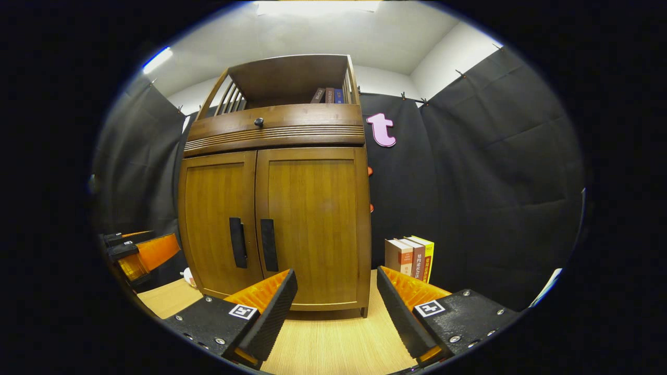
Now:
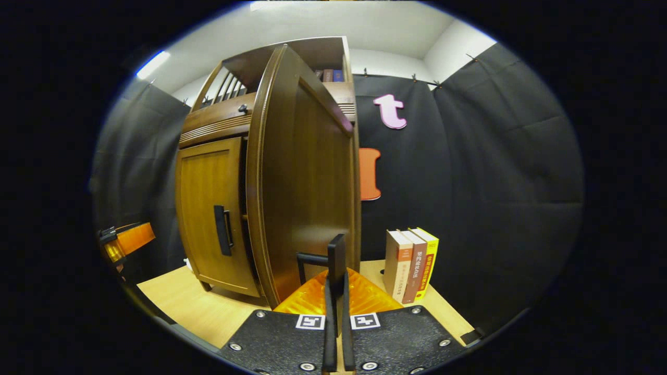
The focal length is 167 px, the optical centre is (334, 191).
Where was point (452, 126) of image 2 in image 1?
[437, 143]
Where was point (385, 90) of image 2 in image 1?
[376, 109]
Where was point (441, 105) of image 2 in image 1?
[428, 123]
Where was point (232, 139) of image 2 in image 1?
[247, 152]
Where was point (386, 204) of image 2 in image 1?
[379, 218]
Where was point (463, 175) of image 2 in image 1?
[449, 187]
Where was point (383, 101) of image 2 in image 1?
[375, 120]
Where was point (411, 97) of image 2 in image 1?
[400, 115]
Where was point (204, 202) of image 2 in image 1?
[214, 214]
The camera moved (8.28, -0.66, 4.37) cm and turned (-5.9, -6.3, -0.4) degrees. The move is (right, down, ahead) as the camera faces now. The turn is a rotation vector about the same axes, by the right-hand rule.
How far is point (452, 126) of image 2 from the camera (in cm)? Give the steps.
Same point in image 1: (437, 143)
Lens distortion: too large to triangulate
Depth ≈ 80.4 cm
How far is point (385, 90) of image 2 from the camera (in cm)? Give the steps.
Same point in image 1: (376, 109)
Lens distortion: too large to triangulate
Depth ≈ 90.8 cm
